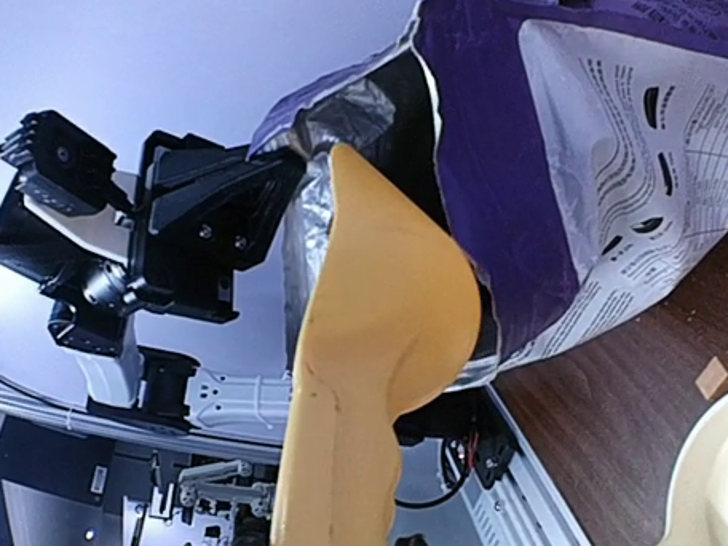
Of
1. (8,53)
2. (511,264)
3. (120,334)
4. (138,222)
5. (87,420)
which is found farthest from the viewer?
(87,420)

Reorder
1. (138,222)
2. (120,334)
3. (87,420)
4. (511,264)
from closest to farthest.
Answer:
(511,264) < (138,222) < (120,334) < (87,420)

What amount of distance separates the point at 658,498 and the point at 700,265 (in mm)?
163

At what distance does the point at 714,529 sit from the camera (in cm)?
24.1

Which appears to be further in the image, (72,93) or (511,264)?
(72,93)

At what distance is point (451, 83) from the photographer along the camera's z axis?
17.4cm

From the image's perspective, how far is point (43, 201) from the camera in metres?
0.216

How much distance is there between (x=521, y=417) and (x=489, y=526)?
4.89 inches

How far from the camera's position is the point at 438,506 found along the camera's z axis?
0.650 metres

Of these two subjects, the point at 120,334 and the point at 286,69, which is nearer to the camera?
the point at 120,334

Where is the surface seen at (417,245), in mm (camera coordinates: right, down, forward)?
(13, -7, 136)

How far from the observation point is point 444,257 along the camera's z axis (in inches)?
5.35

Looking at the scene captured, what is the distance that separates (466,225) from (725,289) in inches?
9.60

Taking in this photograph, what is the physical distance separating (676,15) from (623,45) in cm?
6.2

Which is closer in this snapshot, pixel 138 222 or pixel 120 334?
pixel 138 222

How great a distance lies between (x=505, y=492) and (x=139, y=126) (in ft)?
2.005

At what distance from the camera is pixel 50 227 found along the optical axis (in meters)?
0.285

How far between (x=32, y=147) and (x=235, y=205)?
0.339 ft

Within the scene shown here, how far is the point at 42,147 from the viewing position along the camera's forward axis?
199mm

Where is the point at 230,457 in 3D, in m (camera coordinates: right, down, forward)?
(-0.209, 0.295, 0.813)

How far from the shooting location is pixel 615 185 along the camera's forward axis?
0.674 ft

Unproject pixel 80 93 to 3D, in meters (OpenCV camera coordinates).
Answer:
(-0.363, -0.234, 0.608)

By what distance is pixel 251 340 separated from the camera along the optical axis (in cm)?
77.6
